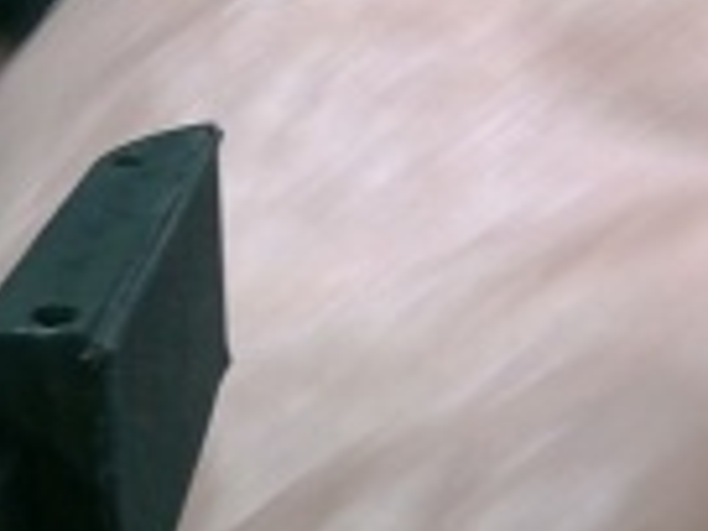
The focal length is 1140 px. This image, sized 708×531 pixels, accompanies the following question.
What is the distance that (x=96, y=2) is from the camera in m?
0.243

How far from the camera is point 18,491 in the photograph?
0.258ft

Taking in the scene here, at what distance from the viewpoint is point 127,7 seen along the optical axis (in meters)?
0.240

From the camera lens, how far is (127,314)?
3.14 inches

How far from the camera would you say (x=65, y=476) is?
79mm

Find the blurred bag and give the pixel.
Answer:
[486, 190]

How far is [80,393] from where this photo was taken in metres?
0.077
